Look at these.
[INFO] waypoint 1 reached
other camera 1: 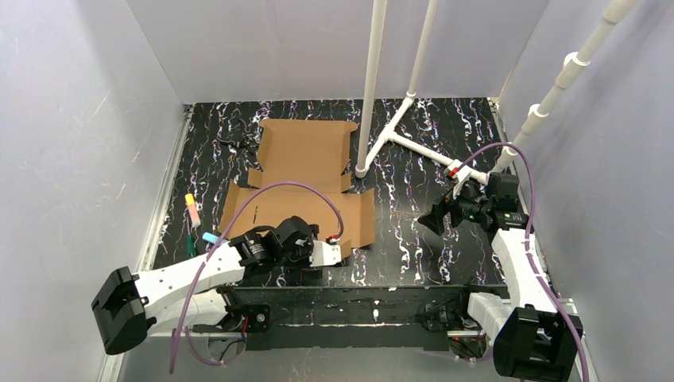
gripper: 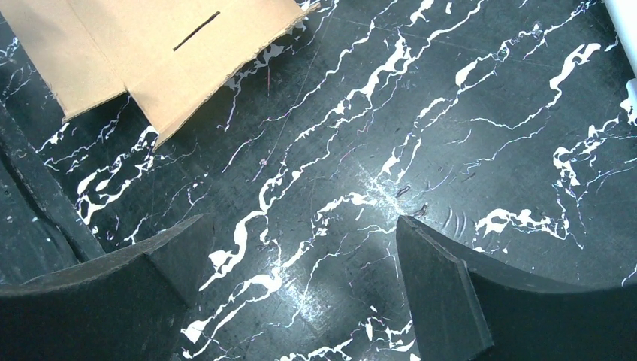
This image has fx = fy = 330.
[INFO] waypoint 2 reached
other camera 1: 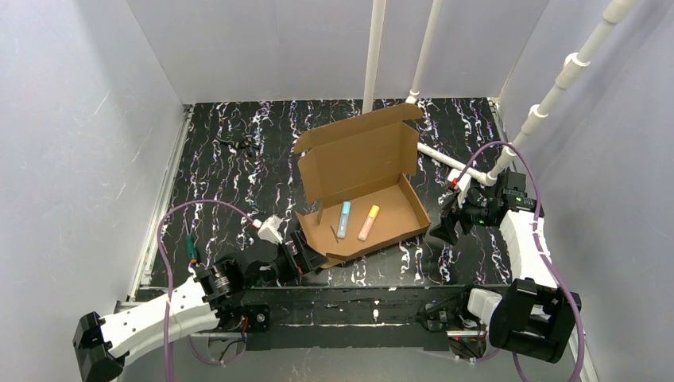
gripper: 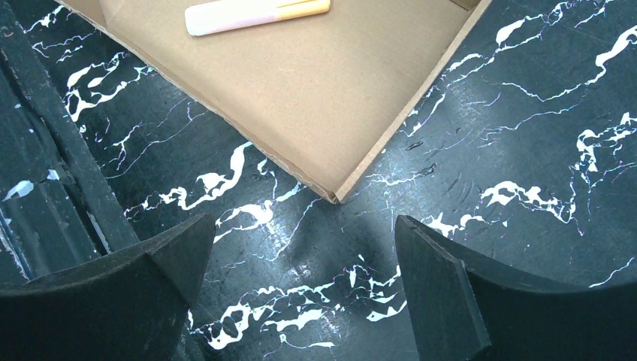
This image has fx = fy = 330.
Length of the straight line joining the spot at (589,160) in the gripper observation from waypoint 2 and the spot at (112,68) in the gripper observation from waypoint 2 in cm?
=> 39.2
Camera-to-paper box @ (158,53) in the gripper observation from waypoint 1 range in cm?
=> 32.5
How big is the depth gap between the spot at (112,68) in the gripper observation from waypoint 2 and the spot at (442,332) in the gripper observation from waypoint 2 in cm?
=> 18.7
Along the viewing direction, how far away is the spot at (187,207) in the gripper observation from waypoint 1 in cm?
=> 29.1
